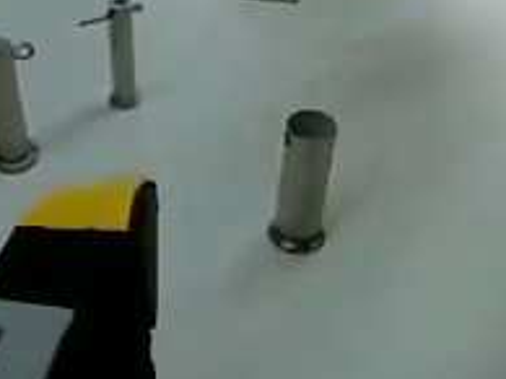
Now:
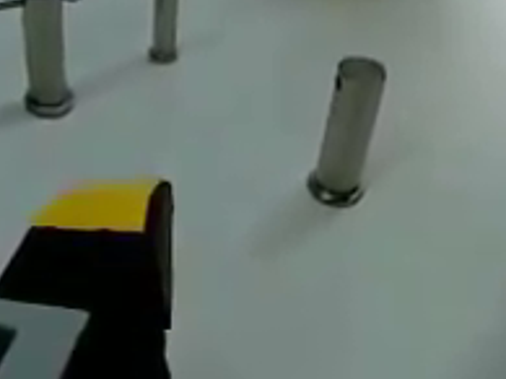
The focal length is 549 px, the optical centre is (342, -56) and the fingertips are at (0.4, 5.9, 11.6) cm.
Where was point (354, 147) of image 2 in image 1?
[311, 198]
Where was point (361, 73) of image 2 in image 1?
[312, 129]
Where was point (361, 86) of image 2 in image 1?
[312, 142]
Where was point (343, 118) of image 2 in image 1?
[297, 172]
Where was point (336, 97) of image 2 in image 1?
[286, 152]
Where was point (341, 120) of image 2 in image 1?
[294, 174]
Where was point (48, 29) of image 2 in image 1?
[3, 88]
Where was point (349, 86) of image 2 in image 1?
[299, 143]
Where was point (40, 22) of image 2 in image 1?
out of view
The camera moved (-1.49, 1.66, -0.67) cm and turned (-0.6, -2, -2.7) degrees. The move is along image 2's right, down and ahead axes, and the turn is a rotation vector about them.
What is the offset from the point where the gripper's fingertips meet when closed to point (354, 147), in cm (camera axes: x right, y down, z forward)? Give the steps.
Match in image 1: (311, 198)
Lens distortion: too large to triangulate
Depth ≈ 21.0 cm
Right of the camera ≈ 0.5 cm
Down from the camera ≈ 8.2 cm
Offset = (right, down, depth) - fingertips = (0.5, 8.2, 21.0) - (0.4, 5.9, 11.6) = (0.1, 2.3, 9.4) cm
Would the fingertips close on that exact spot? no
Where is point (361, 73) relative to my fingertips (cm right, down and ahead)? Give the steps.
Match in image 1: (312, 129)
Lens distortion: too large to triangulate
Depth ≈ 20.3 cm
Right of the camera ≈ 0.8 cm
Down from the camera ≈ 4.9 cm
Offset = (right, down, depth) - fingertips = (0.8, 4.9, 20.3) - (0.4, 5.9, 11.6) = (0.4, -1.0, 8.7) cm
Would the fingertips close on that exact spot? no
